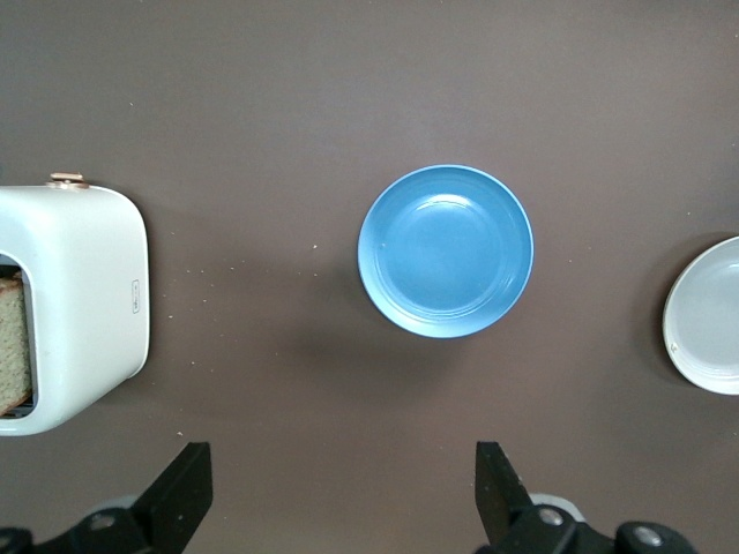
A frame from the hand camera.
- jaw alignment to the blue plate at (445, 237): Right by 93 millimetres, then up by 83 millimetres
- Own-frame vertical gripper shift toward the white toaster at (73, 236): Up
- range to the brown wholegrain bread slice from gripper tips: 365 millimetres
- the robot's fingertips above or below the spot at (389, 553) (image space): Above
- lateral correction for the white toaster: Left by 258 millimetres
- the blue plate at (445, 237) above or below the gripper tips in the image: Above
